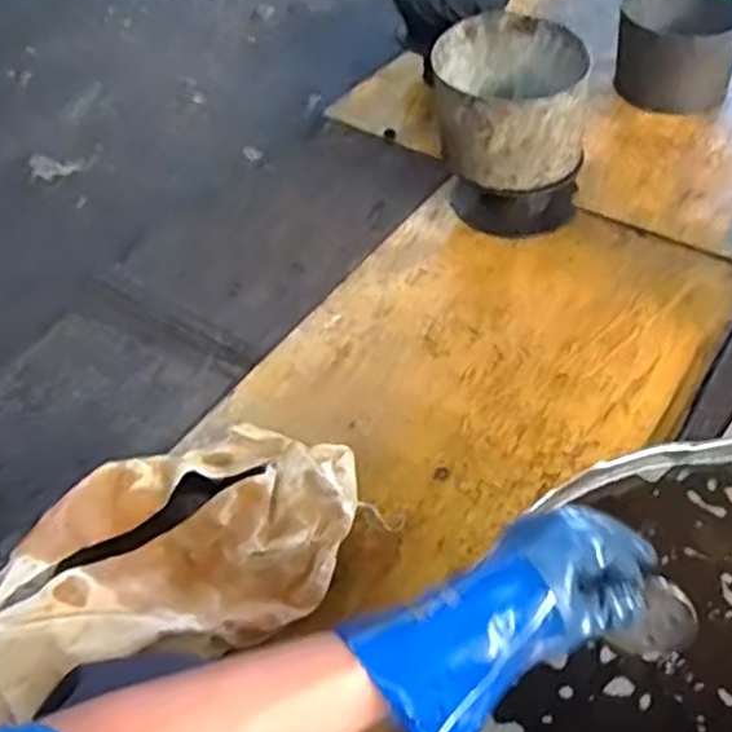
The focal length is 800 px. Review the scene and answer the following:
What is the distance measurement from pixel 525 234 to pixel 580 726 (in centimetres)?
118.0

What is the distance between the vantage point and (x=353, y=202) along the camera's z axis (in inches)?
66.88

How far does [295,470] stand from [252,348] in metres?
0.392

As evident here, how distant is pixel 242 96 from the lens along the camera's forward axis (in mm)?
1994

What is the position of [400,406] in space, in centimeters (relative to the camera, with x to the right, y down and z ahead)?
(6.2, 7.0, 134.7)

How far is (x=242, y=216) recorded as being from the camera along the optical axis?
5.546 ft

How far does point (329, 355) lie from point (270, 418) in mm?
166

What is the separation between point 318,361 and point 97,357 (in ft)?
1.164

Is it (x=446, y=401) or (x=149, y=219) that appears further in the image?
(x=149, y=219)

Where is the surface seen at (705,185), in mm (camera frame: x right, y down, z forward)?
(719, -384, 1653)

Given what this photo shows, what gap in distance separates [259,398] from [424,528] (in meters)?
0.366

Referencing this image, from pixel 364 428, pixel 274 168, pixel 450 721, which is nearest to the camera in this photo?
pixel 450 721

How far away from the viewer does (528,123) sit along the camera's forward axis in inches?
56.09

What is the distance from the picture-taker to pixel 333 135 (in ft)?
6.236

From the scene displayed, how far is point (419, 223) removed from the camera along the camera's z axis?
5.422ft

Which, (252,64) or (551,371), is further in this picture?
(252,64)

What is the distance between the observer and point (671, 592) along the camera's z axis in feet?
1.701

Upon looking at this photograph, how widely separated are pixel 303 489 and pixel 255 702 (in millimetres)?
662

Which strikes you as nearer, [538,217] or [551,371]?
[551,371]

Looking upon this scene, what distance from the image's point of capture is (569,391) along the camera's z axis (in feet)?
4.301

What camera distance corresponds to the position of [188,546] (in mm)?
1039

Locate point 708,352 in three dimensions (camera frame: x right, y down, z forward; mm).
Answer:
(601, -28, 1340)

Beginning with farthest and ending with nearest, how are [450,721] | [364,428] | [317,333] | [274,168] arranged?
[274,168] → [317,333] → [364,428] → [450,721]
